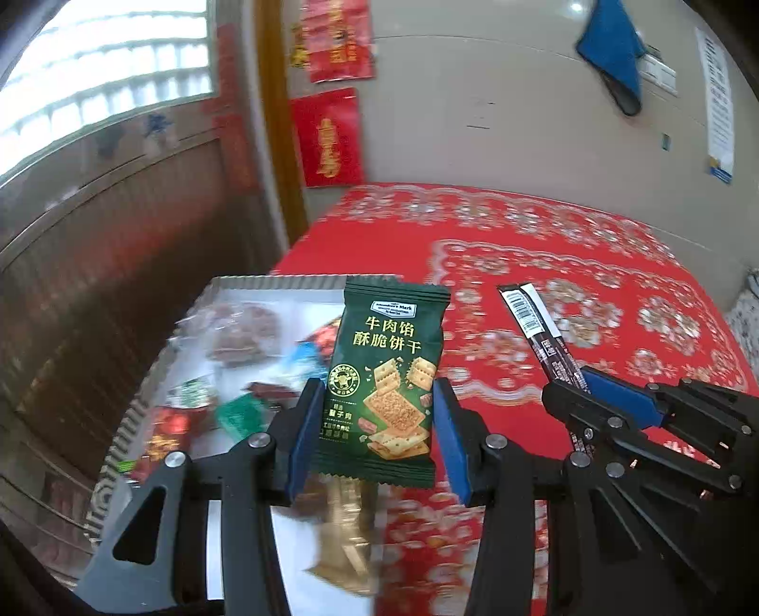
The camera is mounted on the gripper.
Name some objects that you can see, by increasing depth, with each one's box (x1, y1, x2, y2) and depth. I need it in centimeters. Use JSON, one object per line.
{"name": "gold snack packet", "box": [307, 477, 377, 596], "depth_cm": 11.9}
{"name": "red snack packet", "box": [129, 407, 193, 483], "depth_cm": 16.3}
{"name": "red snack packet", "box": [245, 381, 299, 405], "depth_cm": 20.2}
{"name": "clear plastic snack packet", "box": [205, 302, 282, 365], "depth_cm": 24.5}
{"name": "red snack packet", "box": [305, 317, 341, 366], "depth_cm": 25.2}
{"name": "red envelope", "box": [290, 88, 364, 187], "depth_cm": 60.9}

